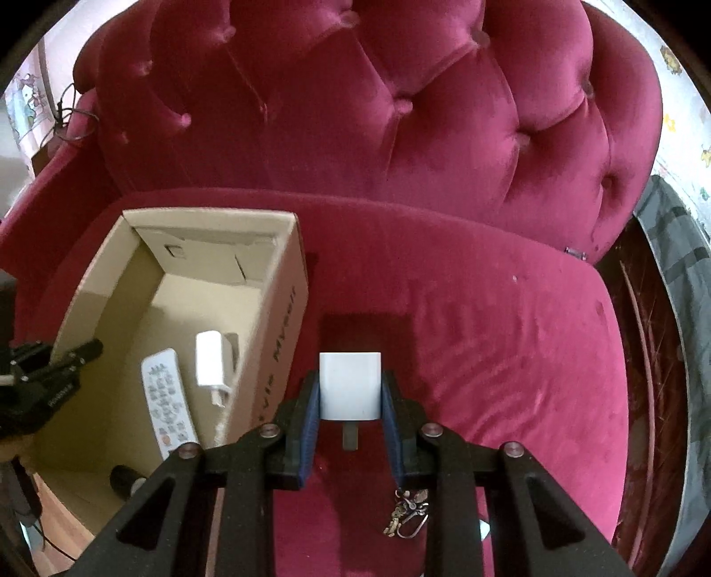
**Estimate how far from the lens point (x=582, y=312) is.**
about 29.6 cm

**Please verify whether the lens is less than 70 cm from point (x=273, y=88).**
yep

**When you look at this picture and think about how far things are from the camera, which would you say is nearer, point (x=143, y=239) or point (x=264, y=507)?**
point (x=264, y=507)

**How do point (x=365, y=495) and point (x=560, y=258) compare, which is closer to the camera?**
point (x=365, y=495)

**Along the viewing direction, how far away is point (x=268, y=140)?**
about 34.0 cm

